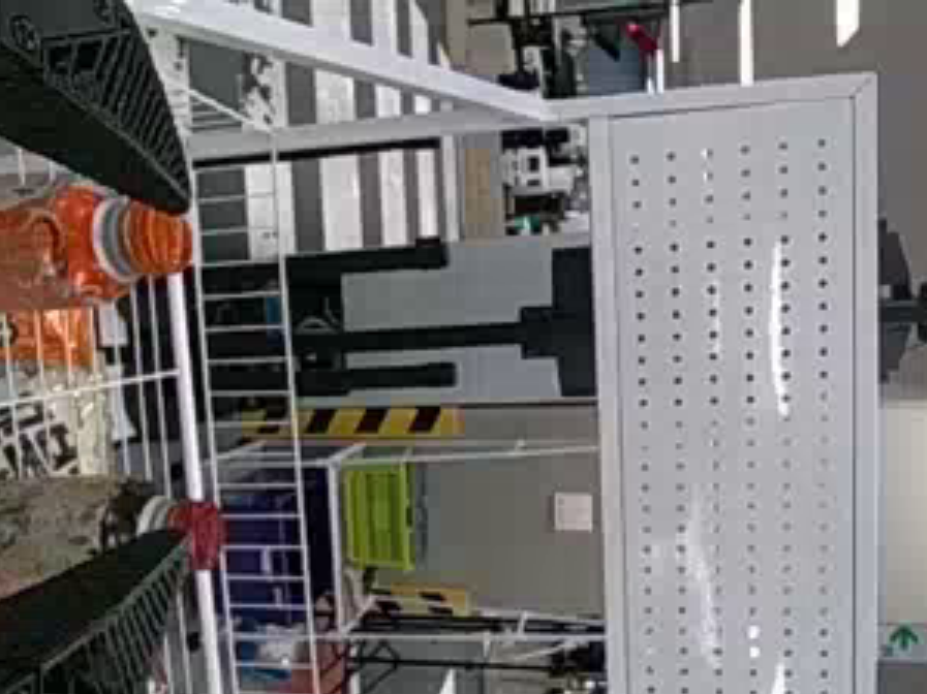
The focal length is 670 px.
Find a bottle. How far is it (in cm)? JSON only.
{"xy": [20, 249], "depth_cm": 31.0}
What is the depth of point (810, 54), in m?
4.329
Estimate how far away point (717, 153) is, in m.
0.462
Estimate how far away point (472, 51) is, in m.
6.780
